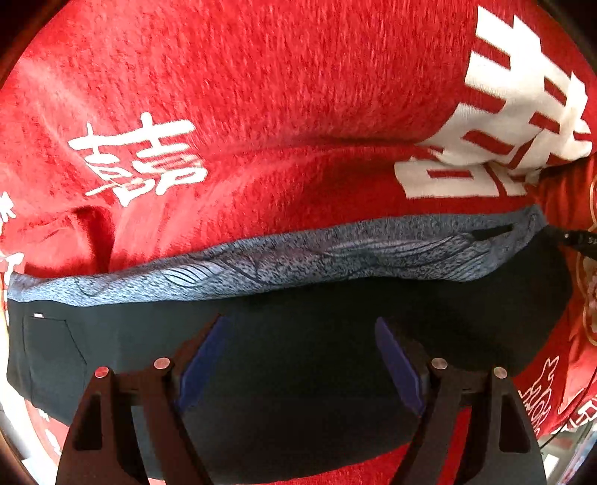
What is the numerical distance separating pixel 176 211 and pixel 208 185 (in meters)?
0.037

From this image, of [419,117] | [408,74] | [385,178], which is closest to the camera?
[408,74]

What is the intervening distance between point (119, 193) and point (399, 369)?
0.311 meters

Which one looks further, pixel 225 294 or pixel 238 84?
pixel 225 294

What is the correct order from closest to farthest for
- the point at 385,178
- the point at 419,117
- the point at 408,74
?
the point at 408,74 < the point at 419,117 < the point at 385,178

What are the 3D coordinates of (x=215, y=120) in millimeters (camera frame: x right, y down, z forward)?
(-59, -93, 131)

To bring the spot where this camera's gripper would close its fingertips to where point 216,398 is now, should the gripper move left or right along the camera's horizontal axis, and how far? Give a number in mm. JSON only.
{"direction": "left", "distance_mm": 51}

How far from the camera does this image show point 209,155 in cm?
17.8

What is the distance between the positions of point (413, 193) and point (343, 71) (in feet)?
0.419

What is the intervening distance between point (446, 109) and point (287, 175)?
14.2 centimetres

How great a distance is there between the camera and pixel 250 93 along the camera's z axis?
0.117 metres

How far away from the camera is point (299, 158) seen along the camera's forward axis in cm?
17.2

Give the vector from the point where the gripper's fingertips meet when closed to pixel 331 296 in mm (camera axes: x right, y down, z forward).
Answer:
(20, -8, 15)

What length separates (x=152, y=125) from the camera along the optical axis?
0.122 metres

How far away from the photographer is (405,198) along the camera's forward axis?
0.189 metres

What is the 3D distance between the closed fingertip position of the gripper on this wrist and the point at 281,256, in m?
0.037

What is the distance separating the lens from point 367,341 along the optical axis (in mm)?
127

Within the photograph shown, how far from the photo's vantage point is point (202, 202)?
0.573ft

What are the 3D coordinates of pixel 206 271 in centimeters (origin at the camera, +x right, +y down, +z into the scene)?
(-6.2, 1.1, 14.2)

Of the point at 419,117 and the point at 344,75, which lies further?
the point at 419,117

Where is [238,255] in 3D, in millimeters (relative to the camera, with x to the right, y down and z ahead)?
(-40, 0, 146)

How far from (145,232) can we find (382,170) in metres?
0.231

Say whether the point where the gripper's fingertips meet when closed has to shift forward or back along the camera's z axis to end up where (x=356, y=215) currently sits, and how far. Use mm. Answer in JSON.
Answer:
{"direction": "forward", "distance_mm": 49}

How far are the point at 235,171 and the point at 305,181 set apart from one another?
0.197 feet

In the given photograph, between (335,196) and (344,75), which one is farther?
(335,196)

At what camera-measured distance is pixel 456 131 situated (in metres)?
0.154

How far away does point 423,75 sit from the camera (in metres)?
0.104
